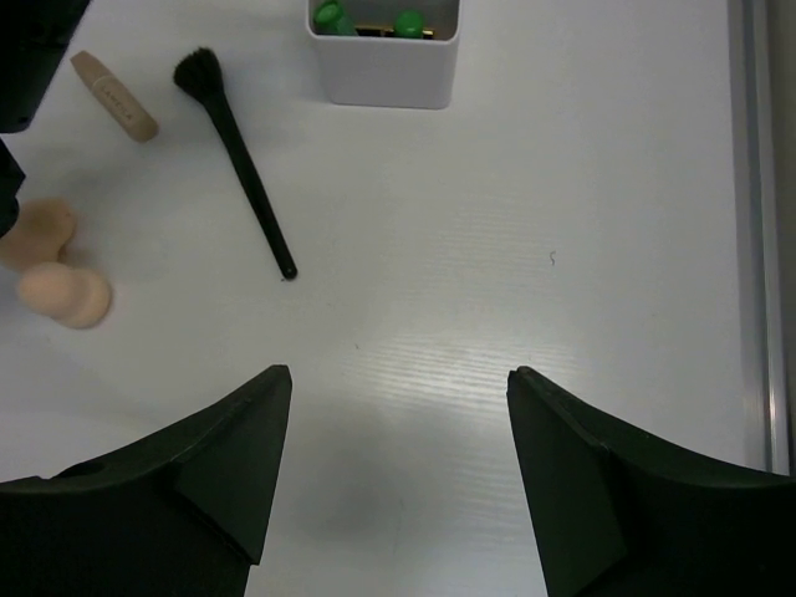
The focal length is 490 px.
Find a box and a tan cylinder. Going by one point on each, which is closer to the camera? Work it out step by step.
Box: pixel (383, 64), depth ≈ 31.4 cm
Tan cylinder: pixel (113, 97), depth ≈ 34.9 cm
Depths: 31.4 < 34.9
Closer: box
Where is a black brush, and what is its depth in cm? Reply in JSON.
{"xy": [236, 149], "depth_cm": 34.7}
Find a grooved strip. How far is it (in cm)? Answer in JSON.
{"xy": [759, 224], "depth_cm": 34.6}
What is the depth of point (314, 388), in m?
0.320
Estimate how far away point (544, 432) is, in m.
0.113
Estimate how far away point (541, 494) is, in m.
0.115
